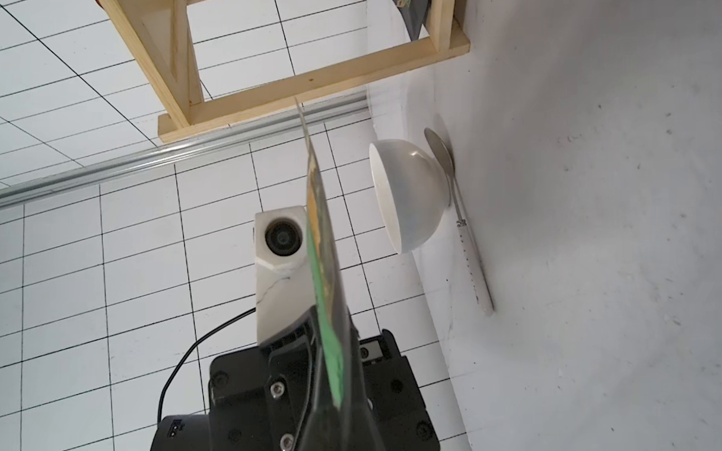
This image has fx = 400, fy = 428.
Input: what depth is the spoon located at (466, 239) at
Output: 0.395 m
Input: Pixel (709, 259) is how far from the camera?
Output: 0.148 m
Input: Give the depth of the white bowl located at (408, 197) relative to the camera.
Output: 0.391 m
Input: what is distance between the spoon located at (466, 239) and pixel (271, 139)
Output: 0.579 m
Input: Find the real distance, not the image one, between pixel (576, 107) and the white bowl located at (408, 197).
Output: 0.208 m
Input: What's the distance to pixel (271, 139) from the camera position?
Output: 0.853 m
